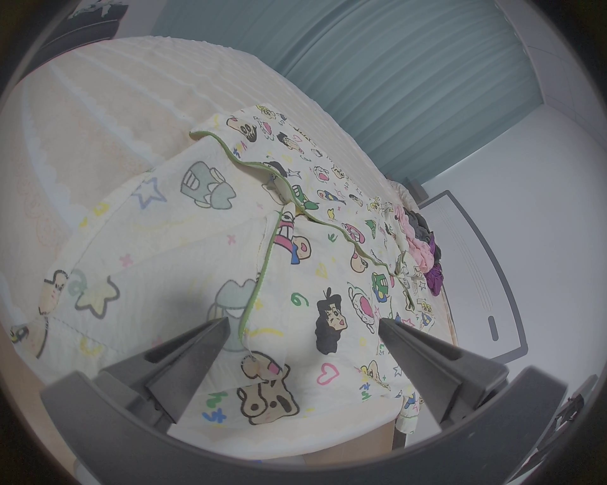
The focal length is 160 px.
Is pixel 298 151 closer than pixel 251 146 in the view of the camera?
No

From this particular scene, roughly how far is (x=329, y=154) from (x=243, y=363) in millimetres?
468

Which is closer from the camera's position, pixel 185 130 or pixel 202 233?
pixel 202 233

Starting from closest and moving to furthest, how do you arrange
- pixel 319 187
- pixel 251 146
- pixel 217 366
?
pixel 217 366
pixel 251 146
pixel 319 187

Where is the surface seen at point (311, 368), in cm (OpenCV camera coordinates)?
(0.7, 9.4, 10.4)

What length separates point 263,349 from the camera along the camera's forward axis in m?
0.092

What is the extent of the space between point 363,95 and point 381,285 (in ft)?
4.978

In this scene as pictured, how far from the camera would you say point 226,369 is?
0.235ft

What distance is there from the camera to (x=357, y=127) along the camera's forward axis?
121.3cm

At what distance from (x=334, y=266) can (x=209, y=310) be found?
138mm

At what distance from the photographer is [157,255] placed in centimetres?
7.4

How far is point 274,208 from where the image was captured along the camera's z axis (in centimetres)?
16.1

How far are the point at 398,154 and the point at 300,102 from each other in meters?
1.234

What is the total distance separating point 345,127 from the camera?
4.047 ft

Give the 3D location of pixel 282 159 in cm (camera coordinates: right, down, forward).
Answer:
(-2.9, -12.0, 22.1)

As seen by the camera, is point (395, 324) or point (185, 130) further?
point (185, 130)

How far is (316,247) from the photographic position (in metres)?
0.178

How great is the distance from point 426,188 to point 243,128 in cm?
196.9

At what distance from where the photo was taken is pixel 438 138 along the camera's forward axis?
112.1 centimetres

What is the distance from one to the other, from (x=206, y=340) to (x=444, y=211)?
1.744 metres

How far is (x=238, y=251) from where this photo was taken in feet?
0.368

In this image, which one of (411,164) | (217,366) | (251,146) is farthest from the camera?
(411,164)

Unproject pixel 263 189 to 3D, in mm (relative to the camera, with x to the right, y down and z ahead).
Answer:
(-41, -55, 162)
